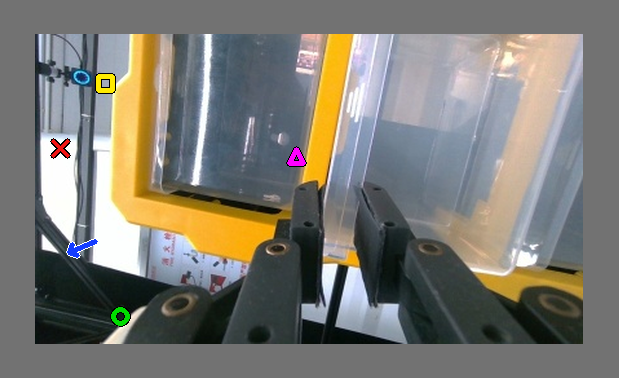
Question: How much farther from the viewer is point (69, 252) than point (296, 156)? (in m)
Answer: 1.05

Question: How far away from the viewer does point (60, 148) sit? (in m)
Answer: 1.45

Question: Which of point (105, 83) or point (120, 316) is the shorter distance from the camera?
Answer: point (120, 316)

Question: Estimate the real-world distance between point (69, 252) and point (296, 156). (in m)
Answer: 1.49

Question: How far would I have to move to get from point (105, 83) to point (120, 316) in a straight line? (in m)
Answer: 1.17

